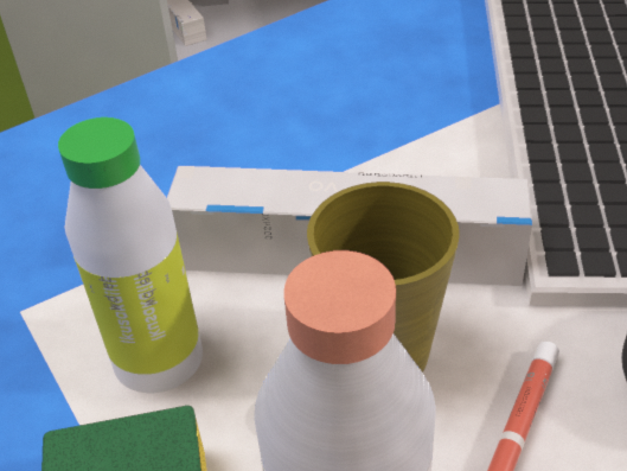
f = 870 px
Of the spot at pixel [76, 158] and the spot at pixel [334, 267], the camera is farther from the spot at pixel [76, 158].
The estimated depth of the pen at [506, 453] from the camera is 38.2 centimetres.
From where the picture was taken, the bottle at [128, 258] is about 36.8 centimetres away.
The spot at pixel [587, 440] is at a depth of 39.7 centimetres.
